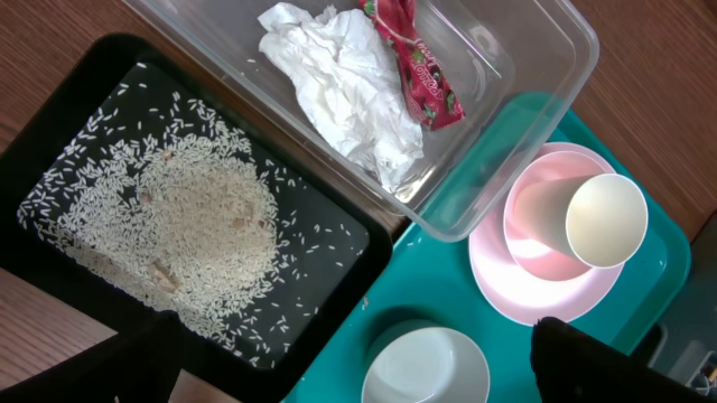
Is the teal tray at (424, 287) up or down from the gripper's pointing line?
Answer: down
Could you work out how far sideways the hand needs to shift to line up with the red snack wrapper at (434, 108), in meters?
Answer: right: 0.059 meters
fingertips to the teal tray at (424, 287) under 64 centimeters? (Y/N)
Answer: Y
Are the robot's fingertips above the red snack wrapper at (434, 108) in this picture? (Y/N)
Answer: N
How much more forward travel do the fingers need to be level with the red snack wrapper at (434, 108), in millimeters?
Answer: approximately 222 millimeters
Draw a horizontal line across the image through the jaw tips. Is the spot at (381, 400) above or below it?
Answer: below
